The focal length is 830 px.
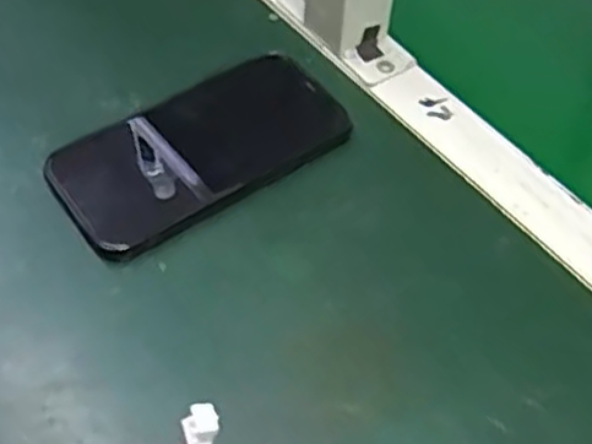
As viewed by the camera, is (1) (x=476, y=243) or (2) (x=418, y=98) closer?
(1) (x=476, y=243)

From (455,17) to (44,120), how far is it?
547 mm

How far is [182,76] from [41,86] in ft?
0.265

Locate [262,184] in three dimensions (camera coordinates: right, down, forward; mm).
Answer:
(-18, -20, 445)

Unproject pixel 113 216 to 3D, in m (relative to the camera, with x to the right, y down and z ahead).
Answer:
(-0.092, -0.003, 0.421)

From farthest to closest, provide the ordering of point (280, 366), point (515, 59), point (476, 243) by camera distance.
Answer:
point (515, 59) → point (476, 243) → point (280, 366)

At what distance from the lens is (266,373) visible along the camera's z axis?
38.9 cm

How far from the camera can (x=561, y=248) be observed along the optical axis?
43.2 centimetres

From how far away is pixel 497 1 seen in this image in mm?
858

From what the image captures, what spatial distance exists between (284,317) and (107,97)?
172 millimetres

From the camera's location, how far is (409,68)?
508 mm

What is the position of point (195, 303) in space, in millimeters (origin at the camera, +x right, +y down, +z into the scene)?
(-49, 39, 405)

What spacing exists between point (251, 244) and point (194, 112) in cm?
9.2

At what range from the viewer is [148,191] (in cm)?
42.9

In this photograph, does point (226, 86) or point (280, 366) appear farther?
point (226, 86)

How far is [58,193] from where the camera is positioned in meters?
0.429

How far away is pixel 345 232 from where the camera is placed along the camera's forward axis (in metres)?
0.436

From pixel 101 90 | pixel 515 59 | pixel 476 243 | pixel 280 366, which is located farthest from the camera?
pixel 515 59

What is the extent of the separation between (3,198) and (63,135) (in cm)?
4.8

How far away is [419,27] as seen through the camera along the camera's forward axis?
902mm

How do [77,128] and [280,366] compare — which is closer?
[280,366]

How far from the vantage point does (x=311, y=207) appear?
0.443 m

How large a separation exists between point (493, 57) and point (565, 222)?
51.6 centimetres
